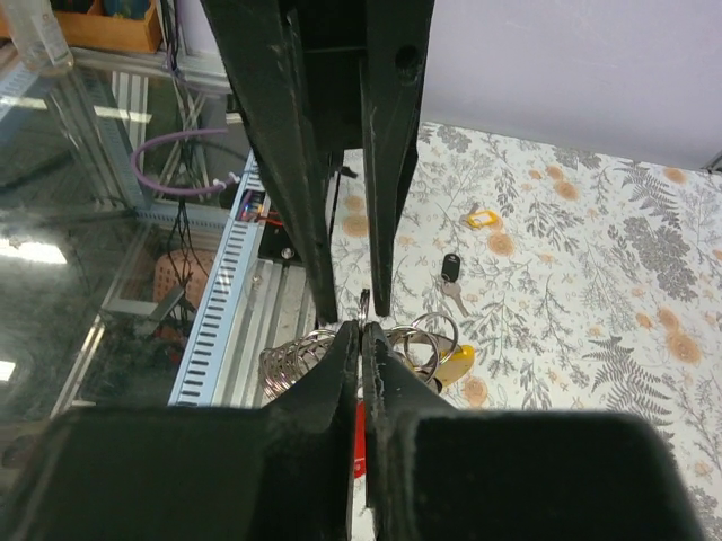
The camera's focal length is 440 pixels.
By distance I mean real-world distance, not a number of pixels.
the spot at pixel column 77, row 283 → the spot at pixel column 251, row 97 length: 0.460m.
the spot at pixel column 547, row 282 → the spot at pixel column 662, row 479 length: 0.598m.
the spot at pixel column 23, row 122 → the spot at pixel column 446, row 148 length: 0.610m.
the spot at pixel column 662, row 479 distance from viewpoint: 0.031m.
